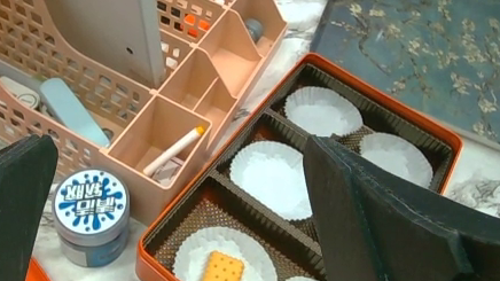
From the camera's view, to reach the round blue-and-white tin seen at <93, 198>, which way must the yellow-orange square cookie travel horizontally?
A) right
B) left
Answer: B
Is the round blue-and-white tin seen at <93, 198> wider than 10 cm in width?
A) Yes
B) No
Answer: B
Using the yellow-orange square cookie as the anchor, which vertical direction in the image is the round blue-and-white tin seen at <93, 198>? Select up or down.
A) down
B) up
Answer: B
